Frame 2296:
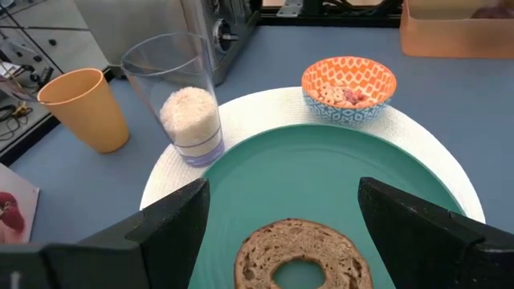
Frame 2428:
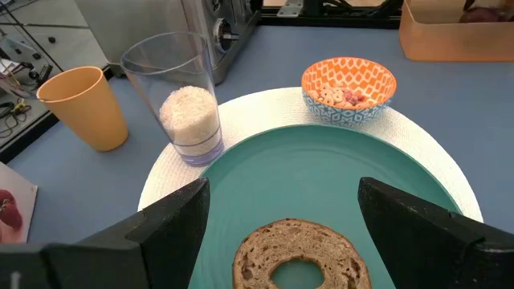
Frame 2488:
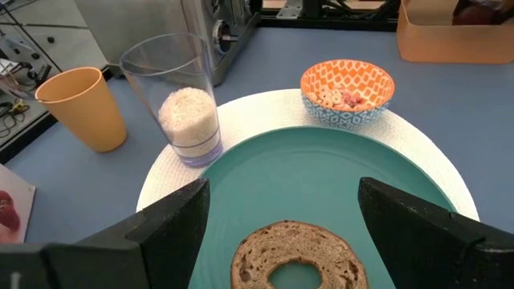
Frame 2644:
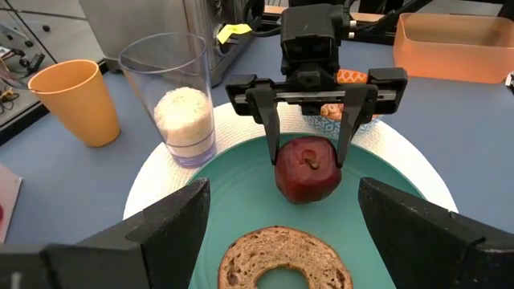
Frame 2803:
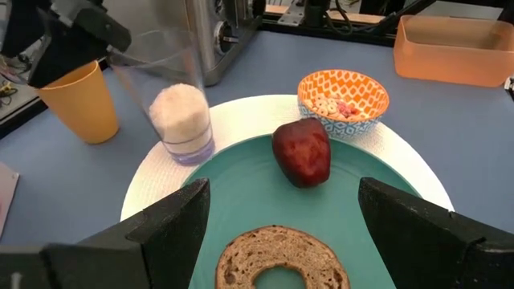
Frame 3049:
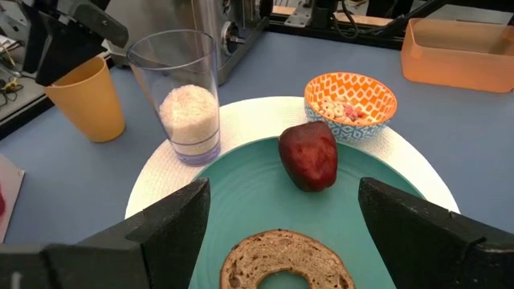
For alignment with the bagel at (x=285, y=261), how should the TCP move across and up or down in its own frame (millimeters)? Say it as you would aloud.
Twelve millimetres to the right, one hundred fourteen millimetres down
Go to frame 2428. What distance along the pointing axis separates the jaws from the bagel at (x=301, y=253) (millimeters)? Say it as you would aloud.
Eighty-three millimetres
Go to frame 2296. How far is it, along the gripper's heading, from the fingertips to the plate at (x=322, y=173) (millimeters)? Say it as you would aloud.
One hundred eighty millimetres
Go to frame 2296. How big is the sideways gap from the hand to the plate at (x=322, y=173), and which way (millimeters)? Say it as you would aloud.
Sixty-three millimetres to the right
